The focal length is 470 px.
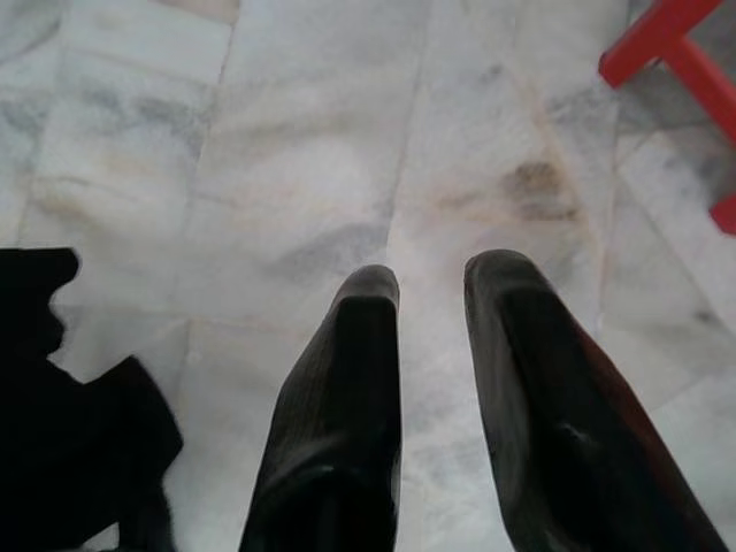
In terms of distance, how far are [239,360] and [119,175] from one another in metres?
0.357

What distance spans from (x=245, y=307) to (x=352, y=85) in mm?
388

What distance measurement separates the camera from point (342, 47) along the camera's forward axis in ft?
2.453

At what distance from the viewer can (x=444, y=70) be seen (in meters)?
0.737

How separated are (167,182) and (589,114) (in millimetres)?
683

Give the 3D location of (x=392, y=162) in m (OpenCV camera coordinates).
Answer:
(0.038, -0.165, 0.725)

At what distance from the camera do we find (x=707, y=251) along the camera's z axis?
2.350ft

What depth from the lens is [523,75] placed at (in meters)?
0.733

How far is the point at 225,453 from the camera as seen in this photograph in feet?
2.150

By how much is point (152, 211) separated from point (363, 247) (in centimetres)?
34.0

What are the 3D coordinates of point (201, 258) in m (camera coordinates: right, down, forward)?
(-0.258, -0.017, 0.720)

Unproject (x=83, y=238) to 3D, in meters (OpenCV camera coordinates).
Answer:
(-0.453, -0.048, 0.734)

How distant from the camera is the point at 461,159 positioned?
28.42 inches

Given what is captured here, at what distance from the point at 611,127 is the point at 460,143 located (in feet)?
0.814

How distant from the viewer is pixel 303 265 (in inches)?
28.06

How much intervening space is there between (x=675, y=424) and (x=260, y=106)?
797 mm

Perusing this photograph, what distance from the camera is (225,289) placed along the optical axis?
0.713 m

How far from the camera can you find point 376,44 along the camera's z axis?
29.37 inches
